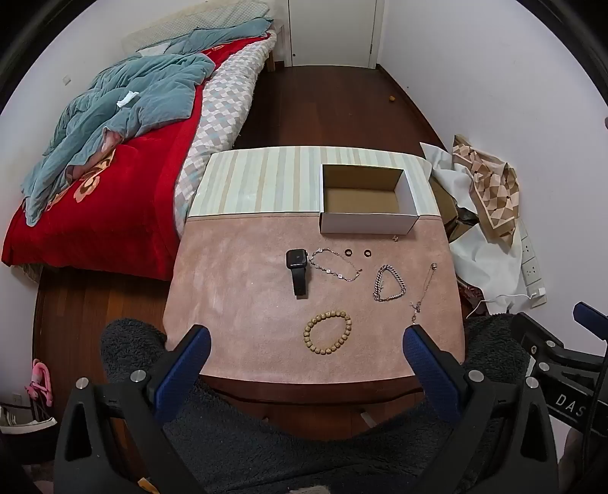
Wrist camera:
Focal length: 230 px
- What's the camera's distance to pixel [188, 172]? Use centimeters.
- The camera is 48.4cm from pixel [188, 172].
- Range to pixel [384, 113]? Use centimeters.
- Somewhere near 135.8cm.
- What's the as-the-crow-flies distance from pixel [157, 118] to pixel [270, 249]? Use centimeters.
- approx 60.7cm
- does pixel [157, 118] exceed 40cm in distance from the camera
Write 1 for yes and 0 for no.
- 1
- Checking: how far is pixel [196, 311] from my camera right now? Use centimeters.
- I'd say 38.4cm.
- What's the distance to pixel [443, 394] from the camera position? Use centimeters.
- I'd estimate 6.5cm.
